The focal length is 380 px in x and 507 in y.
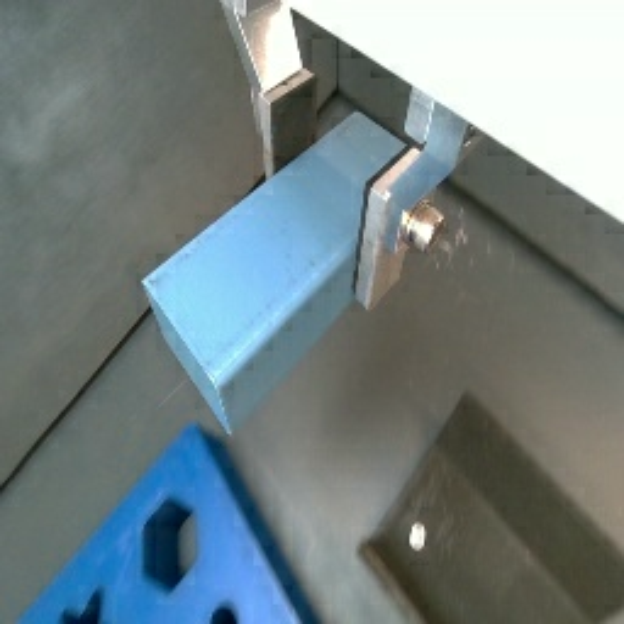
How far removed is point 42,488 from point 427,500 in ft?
1.086

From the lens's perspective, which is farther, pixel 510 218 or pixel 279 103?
pixel 510 218

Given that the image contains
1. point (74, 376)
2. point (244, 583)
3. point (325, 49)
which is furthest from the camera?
point (325, 49)

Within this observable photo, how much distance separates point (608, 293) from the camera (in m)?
0.281

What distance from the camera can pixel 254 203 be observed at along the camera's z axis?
0.457 ft

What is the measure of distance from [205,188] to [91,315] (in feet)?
0.453

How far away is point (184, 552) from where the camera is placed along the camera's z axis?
0.963 feet

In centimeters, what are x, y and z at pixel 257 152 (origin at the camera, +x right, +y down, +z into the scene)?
(-4.8, -12.2, 38.3)

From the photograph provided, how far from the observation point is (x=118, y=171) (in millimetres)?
339

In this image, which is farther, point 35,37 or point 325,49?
point 325,49

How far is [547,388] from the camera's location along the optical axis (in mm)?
281

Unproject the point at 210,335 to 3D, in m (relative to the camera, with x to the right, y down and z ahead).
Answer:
(-0.028, 0.005, 0.113)

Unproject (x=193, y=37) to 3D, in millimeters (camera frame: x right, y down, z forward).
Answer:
(-101, -189, 345)

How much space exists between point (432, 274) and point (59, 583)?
1.084 feet

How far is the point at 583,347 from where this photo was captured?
0.933 feet

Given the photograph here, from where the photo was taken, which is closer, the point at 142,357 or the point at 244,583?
the point at 244,583

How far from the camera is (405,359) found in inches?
12.17

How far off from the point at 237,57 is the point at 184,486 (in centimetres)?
29.1

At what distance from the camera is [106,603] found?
24.9cm

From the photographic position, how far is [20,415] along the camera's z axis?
0.340 meters

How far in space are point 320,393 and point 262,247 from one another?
198mm

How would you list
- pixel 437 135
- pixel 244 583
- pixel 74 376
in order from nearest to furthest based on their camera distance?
pixel 437 135
pixel 244 583
pixel 74 376

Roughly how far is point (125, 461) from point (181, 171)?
0.204 metres
